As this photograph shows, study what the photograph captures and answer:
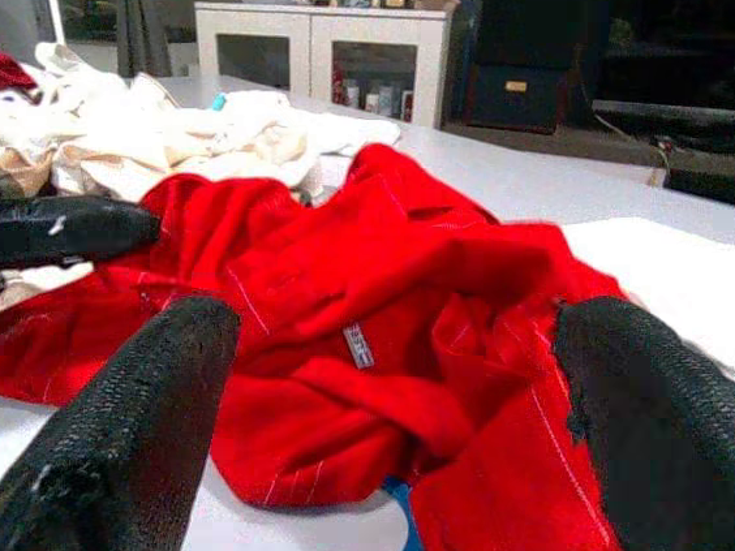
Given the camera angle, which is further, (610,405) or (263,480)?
(263,480)

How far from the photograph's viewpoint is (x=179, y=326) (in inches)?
3.26

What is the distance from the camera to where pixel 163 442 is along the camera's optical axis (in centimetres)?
6.8

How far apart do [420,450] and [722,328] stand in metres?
0.22

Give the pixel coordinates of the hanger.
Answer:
(404, 547)

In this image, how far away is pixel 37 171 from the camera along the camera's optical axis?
0.37 meters

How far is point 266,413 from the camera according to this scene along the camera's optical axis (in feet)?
0.66

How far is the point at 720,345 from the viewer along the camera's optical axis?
0.30 meters

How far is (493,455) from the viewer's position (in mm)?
146

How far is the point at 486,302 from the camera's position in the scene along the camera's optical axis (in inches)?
7.52

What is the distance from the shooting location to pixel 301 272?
20.5cm

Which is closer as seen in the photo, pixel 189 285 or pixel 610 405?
pixel 610 405

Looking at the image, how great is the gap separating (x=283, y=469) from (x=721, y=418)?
0.15m

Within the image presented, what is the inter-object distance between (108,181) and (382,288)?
272 millimetres

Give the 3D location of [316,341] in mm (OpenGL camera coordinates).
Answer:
(-20, -26, -203)

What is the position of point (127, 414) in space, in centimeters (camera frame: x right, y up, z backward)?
(-3.0, -1.7, -6.4)

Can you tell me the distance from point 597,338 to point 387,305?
0.367 feet

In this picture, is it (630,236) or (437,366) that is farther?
(630,236)
